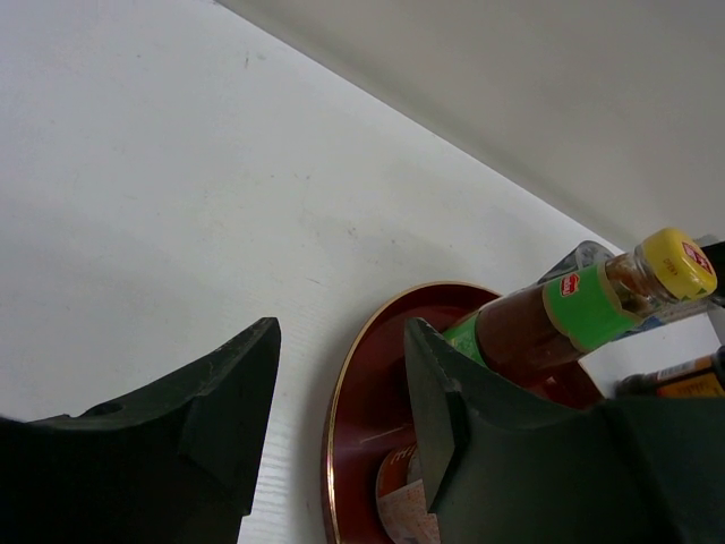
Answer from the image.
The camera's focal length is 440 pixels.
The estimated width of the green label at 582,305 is 1.2 in.
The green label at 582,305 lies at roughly 8.3 in from the camera.
